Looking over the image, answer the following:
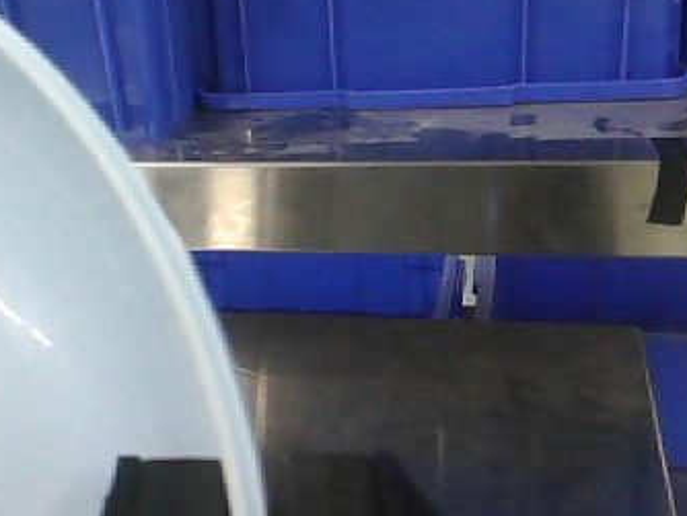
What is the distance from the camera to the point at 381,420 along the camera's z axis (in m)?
0.540

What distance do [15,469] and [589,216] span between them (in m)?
0.455

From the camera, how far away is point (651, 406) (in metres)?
0.538

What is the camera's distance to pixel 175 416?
0.435 feet

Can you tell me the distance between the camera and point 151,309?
0.131 metres

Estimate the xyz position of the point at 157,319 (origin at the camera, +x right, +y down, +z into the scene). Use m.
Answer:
(-0.024, 0.008, 0.131)

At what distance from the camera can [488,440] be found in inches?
20.33

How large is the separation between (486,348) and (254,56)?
0.307m

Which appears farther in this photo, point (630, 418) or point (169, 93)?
point (169, 93)

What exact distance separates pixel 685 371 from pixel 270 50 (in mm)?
532

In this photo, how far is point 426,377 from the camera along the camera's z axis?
22.64 inches

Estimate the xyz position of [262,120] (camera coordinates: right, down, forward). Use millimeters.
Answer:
(-58, -99, 727)

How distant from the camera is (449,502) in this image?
47.4cm

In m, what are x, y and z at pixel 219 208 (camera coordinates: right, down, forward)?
(-0.077, -0.031, 0.621)

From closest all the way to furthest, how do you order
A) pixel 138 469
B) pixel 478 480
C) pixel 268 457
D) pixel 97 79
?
pixel 138 469
pixel 478 480
pixel 268 457
pixel 97 79

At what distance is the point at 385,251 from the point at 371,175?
0.157 ft

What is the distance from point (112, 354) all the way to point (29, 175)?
2.9cm

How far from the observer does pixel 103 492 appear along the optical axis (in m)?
0.138

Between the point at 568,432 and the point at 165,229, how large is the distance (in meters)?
0.431

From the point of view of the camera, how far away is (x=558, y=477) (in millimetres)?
487

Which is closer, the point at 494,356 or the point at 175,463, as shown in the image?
the point at 175,463

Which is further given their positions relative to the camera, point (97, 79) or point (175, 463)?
point (97, 79)

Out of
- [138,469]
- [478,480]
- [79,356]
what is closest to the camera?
[138,469]
